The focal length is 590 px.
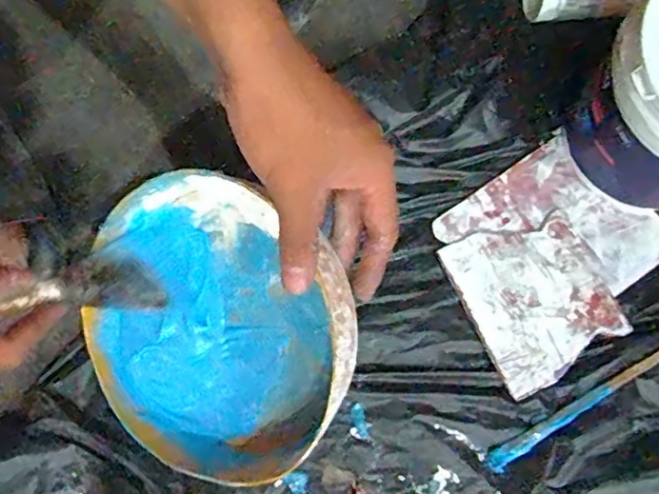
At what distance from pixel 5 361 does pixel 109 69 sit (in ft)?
0.97

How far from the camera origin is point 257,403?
407mm

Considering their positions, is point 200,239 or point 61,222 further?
point 61,222

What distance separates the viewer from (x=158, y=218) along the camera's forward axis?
1.380 ft

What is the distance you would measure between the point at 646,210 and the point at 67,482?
0.48 metres

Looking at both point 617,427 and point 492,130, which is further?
point 492,130

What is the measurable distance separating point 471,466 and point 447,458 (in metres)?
0.02

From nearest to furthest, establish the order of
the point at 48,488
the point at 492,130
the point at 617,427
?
1. the point at 48,488
2. the point at 617,427
3. the point at 492,130

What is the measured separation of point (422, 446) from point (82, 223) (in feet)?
1.04

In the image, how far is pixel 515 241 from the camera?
47.7 cm

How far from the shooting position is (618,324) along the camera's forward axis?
1.510 ft

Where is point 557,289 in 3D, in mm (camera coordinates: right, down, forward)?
(175, 33, 467)

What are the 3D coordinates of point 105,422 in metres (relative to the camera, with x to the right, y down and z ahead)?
(-0.163, 0.128, 0.425)

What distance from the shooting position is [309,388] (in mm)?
394

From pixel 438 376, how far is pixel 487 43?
283mm

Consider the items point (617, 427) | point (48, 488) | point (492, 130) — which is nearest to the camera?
point (48, 488)

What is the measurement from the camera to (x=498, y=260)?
47.1 cm

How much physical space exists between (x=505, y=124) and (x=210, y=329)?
28.9 cm

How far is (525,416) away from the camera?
1.449 ft

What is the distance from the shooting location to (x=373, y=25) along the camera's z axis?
0.54m

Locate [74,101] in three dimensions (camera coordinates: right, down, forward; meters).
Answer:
(-0.220, -0.126, 0.501)

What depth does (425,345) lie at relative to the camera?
457 mm

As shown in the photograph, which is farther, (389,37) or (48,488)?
(389,37)
